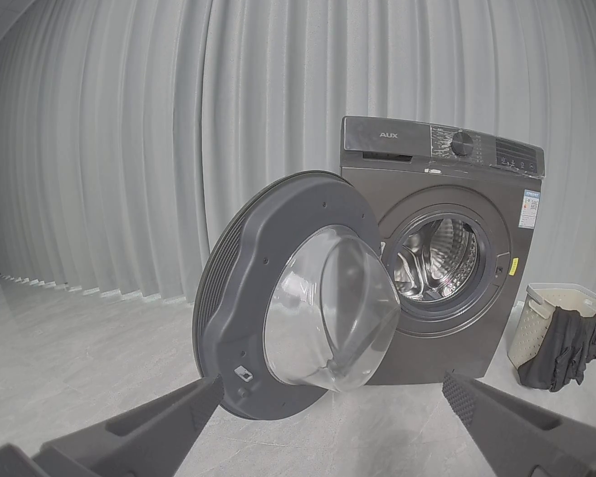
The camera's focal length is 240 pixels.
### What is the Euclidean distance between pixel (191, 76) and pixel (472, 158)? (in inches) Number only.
47.8

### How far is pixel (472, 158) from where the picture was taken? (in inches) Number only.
18.6

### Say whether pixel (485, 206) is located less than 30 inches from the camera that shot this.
Yes.

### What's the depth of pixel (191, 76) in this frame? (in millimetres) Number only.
981

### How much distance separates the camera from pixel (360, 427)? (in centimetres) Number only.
55.5

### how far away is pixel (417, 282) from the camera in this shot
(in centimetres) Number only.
79.5

